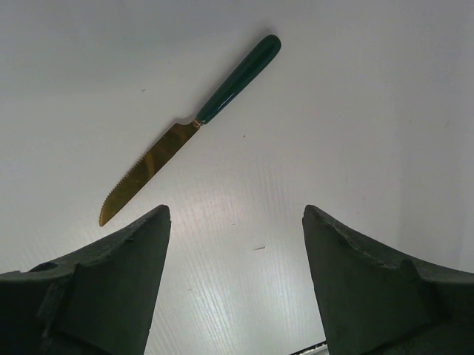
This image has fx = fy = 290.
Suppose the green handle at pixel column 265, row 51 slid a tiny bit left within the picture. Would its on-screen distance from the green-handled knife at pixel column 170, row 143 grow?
no
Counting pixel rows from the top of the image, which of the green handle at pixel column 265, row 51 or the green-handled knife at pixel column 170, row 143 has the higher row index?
the green-handled knife
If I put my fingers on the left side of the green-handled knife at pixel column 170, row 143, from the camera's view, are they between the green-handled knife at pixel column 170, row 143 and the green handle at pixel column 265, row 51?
no
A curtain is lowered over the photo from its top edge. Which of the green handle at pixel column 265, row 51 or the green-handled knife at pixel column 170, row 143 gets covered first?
the green handle
